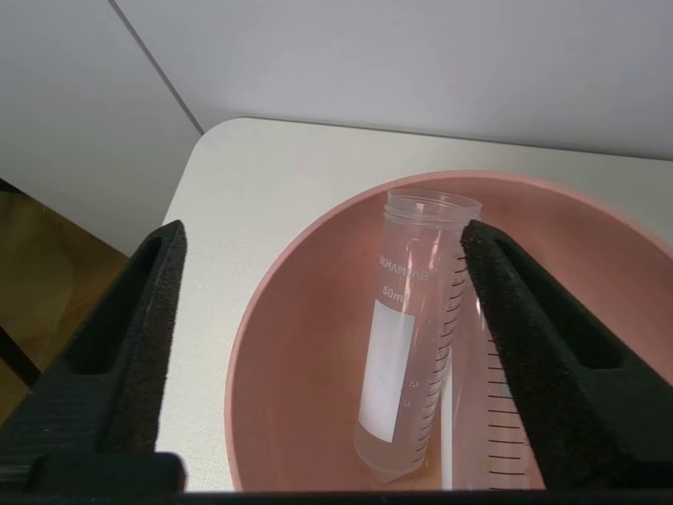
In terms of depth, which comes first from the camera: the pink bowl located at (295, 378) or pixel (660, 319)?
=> Pixel (660, 319)
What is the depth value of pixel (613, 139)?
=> About 23.2 centimeters
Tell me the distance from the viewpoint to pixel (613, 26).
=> About 17.4 centimeters
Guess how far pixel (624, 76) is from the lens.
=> About 19.5 centimeters
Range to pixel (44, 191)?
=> About 58.6 centimeters
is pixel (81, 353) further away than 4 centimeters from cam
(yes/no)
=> Yes
